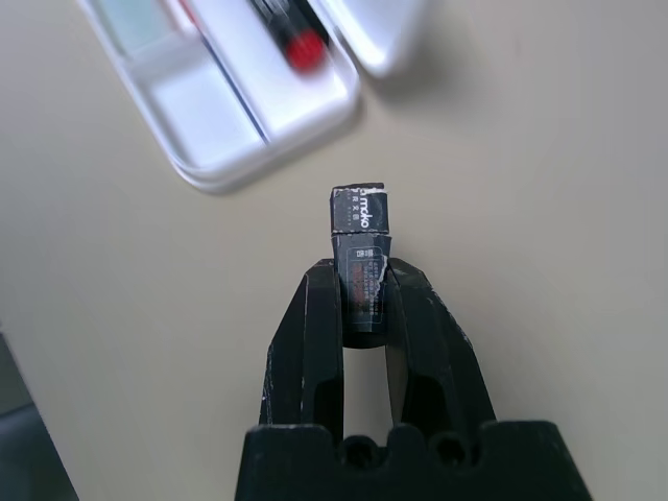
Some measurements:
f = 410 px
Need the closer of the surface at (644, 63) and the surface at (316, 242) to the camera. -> The surface at (316, 242)
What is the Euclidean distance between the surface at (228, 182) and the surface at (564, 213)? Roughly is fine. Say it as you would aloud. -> One hundred forty-five millimetres
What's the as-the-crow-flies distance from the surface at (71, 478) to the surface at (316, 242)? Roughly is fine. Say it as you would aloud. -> One hundred twenty-two millimetres
